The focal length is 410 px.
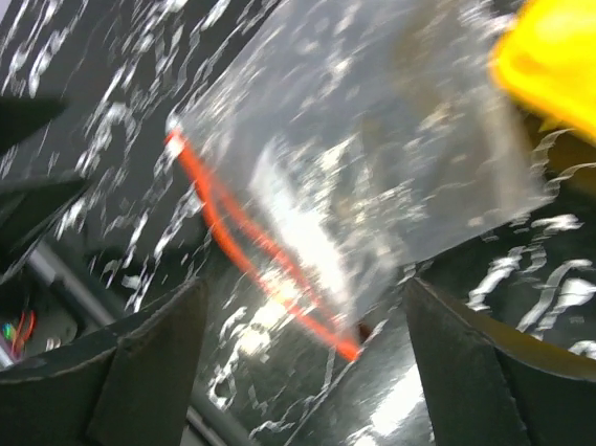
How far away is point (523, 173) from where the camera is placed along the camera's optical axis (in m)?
0.286

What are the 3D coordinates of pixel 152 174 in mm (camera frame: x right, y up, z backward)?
(-145, 48, -415)

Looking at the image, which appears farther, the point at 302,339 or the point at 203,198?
the point at 203,198

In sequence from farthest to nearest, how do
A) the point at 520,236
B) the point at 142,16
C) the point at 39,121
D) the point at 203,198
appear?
1. the point at 142,16
2. the point at 203,198
3. the point at 39,121
4. the point at 520,236

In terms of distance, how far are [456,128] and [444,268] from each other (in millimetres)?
106

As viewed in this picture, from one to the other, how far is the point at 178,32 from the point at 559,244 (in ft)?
1.278

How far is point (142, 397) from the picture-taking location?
0.092 m

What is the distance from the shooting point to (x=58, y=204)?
252 millimetres

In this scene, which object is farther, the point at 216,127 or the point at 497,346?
the point at 216,127

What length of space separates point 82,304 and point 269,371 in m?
0.228

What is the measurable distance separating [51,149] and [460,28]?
441 mm

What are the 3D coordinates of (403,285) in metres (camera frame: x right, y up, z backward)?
(0.081, -0.048, -0.311)

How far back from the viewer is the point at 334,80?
34.8 centimetres

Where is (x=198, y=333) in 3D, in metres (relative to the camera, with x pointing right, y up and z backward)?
(-0.033, -0.037, -0.138)

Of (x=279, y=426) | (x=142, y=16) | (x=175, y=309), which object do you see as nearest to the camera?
(x=175, y=309)

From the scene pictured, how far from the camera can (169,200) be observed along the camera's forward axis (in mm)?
405

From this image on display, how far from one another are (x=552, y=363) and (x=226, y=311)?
32.4 centimetres

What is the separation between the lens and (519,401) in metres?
0.067

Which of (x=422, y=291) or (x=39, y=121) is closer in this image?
(x=422, y=291)

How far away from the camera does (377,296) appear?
12.54 inches

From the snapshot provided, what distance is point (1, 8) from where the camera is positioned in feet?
1.735

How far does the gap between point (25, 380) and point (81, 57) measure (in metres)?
0.502

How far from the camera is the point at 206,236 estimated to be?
38.4 cm
